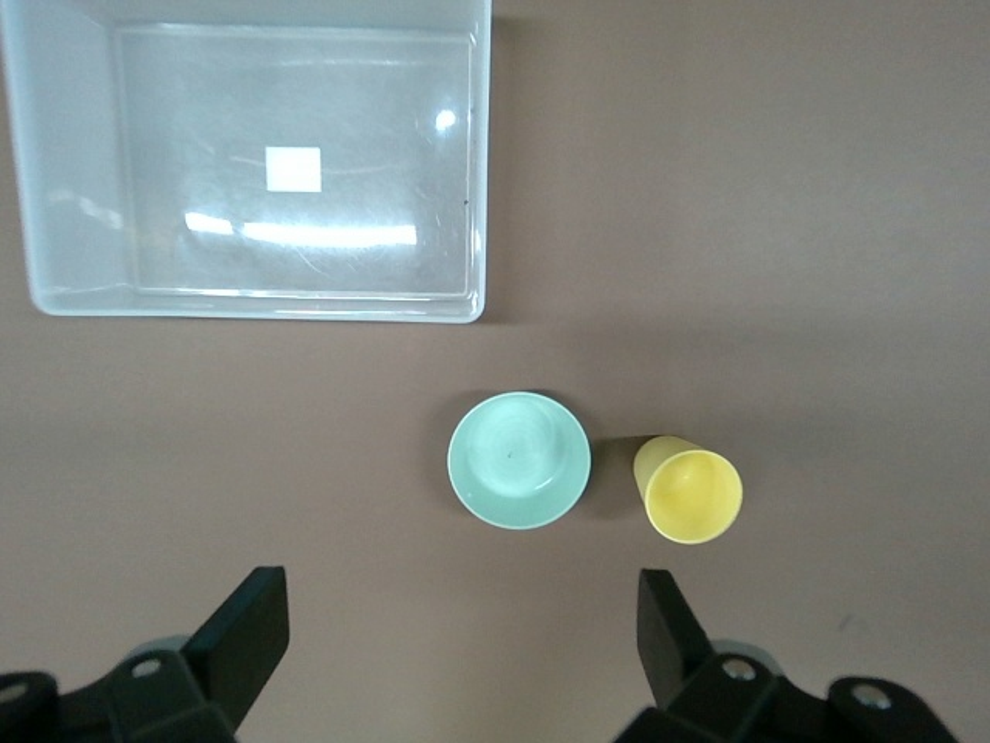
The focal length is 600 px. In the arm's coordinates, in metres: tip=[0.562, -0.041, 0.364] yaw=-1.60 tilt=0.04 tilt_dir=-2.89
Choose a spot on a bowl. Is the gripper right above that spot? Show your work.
Bowl: pixel (518, 458)
Where the gripper would land: (483, 393)
Offset right in the image: about 0.030 m
Offset up in the image: about -0.062 m
Image right, in the arm's axes = (cos(yaw), sin(yaw)) = (cos(-1.60), sin(-1.60)) = (-0.029, -1.000)
Image up, in the arm's axes = (-sin(yaw), cos(yaw)) = (1.000, -0.029)
Move = offset right * image right + offset up * image up = 0.030 * (-0.029, -1.000) + (-0.062) * (1.000, -0.029) = (-0.063, -0.028) m
Target = tip + move = (0.562, -0.041) + (-0.063, -0.028) = (0.499, -0.069) m
Distance to move = sqrt((-0.063)^2 + (-0.028)^2) = 0.069 m
Lined up (within 0.02 m)? 0.069 >= 0.02, so no
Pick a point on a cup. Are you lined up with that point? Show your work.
Cup: pixel (690, 489)
Where the gripper would land: (483, 393)
Offset right in the image: about 0.182 m
Offset up in the image: about -0.089 m
Image right, in the arm's axes = (cos(yaw), sin(yaw)) = (cos(-1.60), sin(-1.60)) = (-0.029, -1.000)
Image up, in the arm's axes = (-sin(yaw), cos(yaw)) = (1.000, -0.029)
Move = offset right * image right + offset up * image up = 0.182 * (-0.029, -1.000) + (-0.089) * (1.000, -0.029) = (-0.094, -0.179) m
Target = tip + move = (0.562, -0.041) + (-0.094, -0.179) = (0.468, -0.220) m
Distance to move = sqrt((-0.094)^2 + (-0.179)^2) = 0.202 m
Lined up (within 0.02 m)? 0.202 >= 0.02, so no
